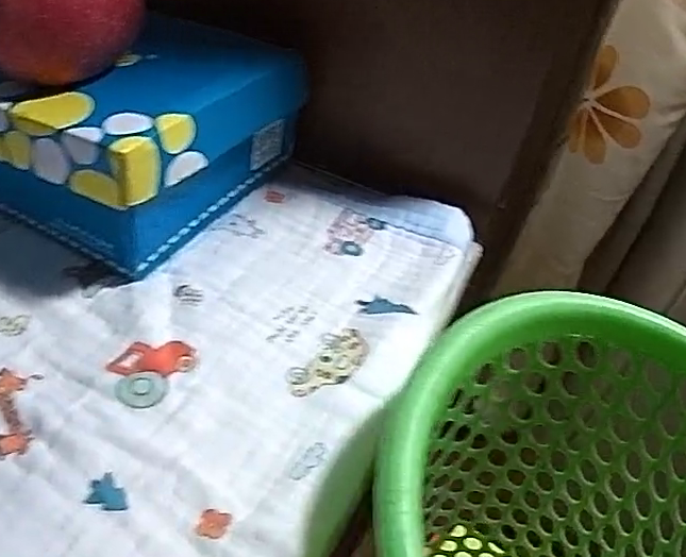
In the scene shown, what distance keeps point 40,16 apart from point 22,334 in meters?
0.158

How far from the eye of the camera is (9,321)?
0.968 feet

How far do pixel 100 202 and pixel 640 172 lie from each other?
1.899ft

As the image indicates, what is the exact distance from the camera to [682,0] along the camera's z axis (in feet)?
1.745

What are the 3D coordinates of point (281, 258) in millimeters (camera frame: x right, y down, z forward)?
(-33, -11, 358)

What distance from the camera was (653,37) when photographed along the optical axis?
1.858 feet

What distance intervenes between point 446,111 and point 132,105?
0.184 meters

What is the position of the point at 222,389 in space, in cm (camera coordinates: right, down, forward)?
(-5.3, 4.8, 28.2)

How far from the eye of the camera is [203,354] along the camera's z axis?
0.296 meters

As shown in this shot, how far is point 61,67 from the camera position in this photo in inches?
11.69

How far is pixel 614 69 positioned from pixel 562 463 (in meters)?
0.427

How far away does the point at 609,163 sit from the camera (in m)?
0.656

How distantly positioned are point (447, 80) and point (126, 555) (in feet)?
1.010

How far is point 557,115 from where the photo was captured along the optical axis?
0.376m

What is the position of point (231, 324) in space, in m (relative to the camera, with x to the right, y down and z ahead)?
(-0.054, 0.022, 0.312)

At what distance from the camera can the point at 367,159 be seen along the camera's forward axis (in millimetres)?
426

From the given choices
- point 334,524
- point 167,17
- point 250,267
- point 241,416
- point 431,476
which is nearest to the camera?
point 334,524

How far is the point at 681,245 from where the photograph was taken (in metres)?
0.668

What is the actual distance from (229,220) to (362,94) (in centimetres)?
11.7

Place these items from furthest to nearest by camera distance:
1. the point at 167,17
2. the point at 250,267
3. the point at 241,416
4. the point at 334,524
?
the point at 167,17
the point at 250,267
the point at 241,416
the point at 334,524

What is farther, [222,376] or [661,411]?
[661,411]

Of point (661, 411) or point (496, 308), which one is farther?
point (661, 411)

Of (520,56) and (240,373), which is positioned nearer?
(240,373)
